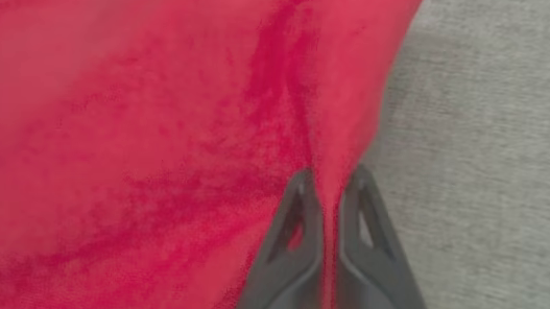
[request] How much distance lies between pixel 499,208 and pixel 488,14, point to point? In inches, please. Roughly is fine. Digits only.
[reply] 3
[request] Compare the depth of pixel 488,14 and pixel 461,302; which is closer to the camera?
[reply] pixel 461,302
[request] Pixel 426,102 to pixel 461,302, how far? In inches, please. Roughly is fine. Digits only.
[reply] 2
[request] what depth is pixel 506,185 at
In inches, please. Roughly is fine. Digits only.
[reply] 5
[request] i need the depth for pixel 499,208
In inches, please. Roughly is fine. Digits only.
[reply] 5
